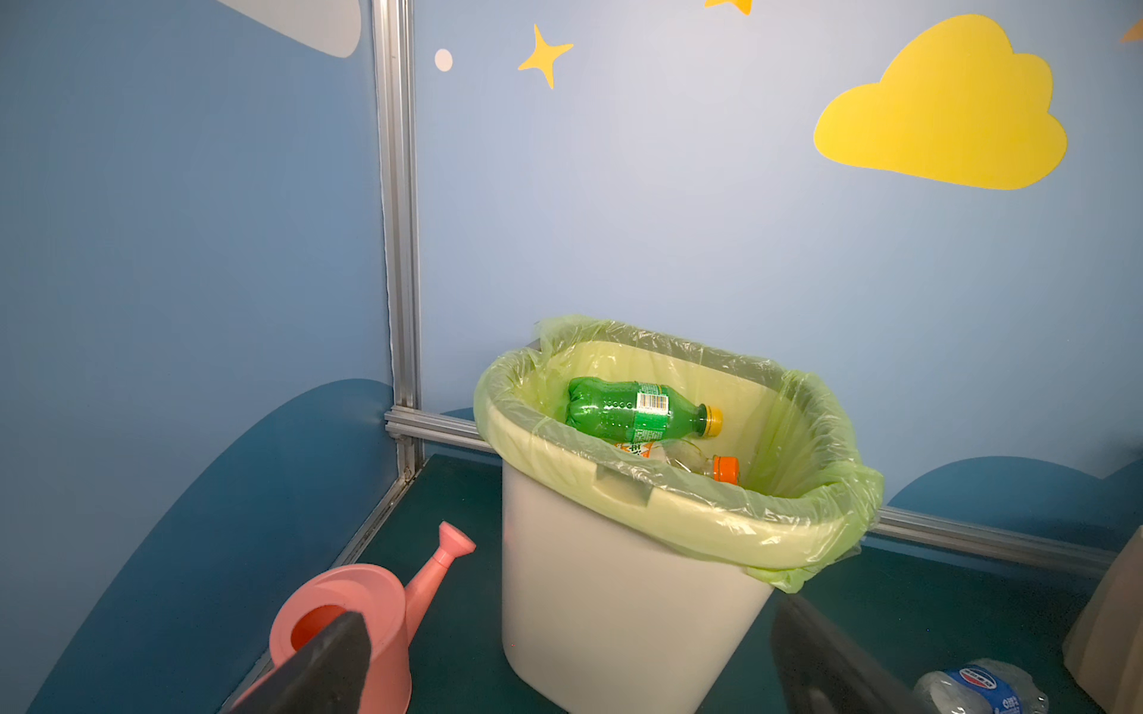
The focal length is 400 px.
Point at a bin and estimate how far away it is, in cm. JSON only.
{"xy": [649, 556], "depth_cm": 25.1}
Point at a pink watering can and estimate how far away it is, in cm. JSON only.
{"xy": [363, 588], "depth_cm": 33.1}
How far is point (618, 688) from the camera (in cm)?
32.0
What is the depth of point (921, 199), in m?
0.44
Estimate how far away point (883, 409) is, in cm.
55.3
